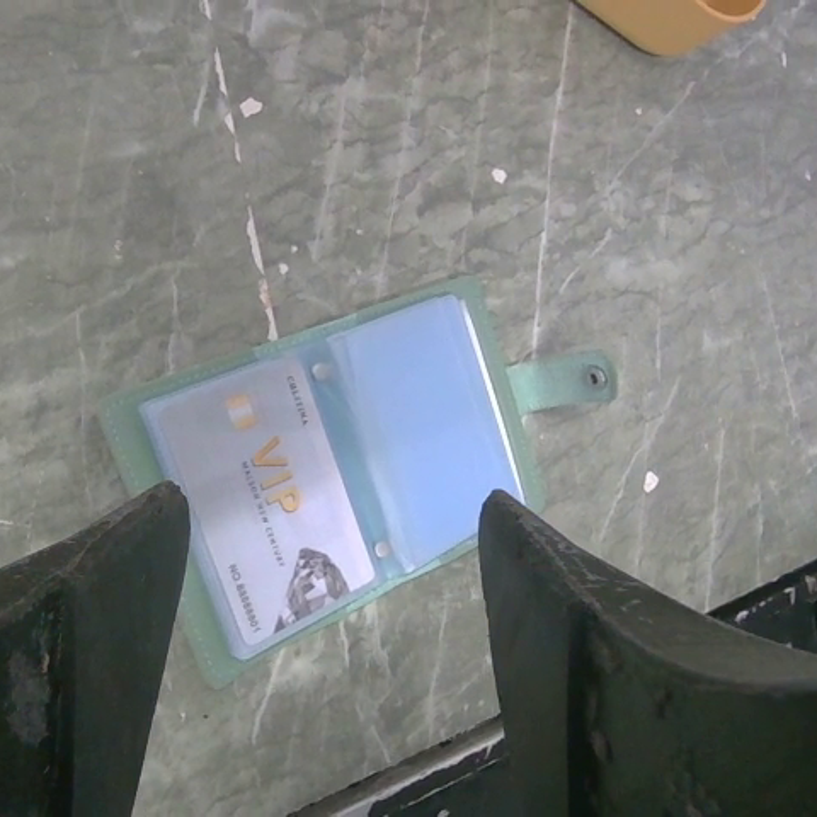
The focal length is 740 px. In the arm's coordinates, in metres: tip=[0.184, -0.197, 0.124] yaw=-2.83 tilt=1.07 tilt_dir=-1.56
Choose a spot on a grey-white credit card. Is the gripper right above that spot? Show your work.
Grey-white credit card: pixel (240, 441)
Spot straight below the gripper: (184, 493)
Gap right in the image ≈ 0.016 m
Gap up in the image ≈ 0.018 m
Image right, in the arm's axes = (cos(yaw), sin(yaw)) = (cos(-2.83), sin(-2.83)) = (-0.952, -0.307)
Image up, in the arm's axes = (-sin(yaw), cos(yaw)) = (0.307, -0.952)
Move = gap right × image right + gap up × image up = 0.016 × (-0.952, -0.307) + 0.018 × (0.307, -0.952) = (-0.010, -0.022) m
Goal = tip + move = (0.184, -0.197) + (-0.010, -0.022) = (0.174, -0.219) m
Length of the move = √((-0.010)² + (-0.022)²) = 0.024 m
Lined up (within 0.02 m)? 0.024 ≥ 0.02, so no
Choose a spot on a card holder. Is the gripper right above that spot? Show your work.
Card holder: pixel (336, 441)
Spot straight below the gripper: (184, 493)
Gap right in the image ≈ 0.051 m
Gap up in the image ≈ 0.019 m
Image right, in the arm's axes = (cos(yaw), sin(yaw)) = (cos(-2.83), sin(-2.83)) = (-0.952, -0.307)
Image up, in the arm's axes = (-sin(yaw), cos(yaw)) = (0.307, -0.952)
Move = gap right × image right + gap up × image up = 0.051 × (-0.952, -0.307) + 0.019 × (0.307, -0.952) = (-0.043, -0.034) m
Goal = tip + move = (0.184, -0.197) + (-0.043, -0.034) = (0.141, -0.231) m
Length of the move = √((-0.043)² + (-0.034)²) = 0.055 m
Lined up (within 0.02 m)? 0.055 ≥ 0.02, so no
